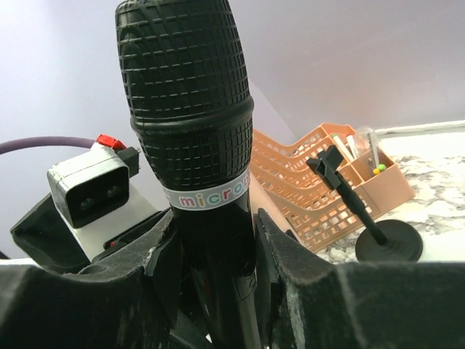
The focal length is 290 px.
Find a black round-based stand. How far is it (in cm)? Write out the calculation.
Location: (404, 245)
Opposite edges: (357, 240), (421, 240)
Size in pixels = 421 - 357 = 64 px
Physical size ≈ 10.6 cm
Depth = focal length × physical size / size in pixels = 290 × 10.6 / 64 = 48.0 cm
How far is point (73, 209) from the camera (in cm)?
17.0
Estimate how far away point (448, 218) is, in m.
0.461
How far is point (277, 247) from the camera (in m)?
0.089
